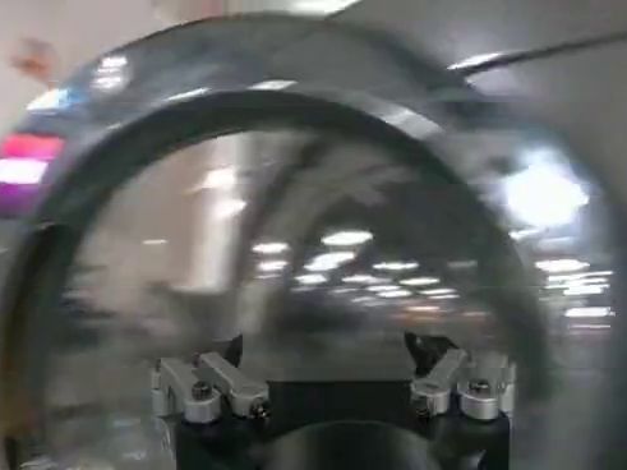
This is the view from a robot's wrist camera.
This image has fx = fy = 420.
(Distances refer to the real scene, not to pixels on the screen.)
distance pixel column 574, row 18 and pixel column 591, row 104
8.9 centimetres
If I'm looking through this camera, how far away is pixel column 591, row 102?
38.2 centimetres
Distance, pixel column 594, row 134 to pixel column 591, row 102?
3.1 centimetres
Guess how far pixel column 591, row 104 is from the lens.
38.2 centimetres
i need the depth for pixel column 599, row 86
38.2 centimetres
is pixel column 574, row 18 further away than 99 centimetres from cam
No
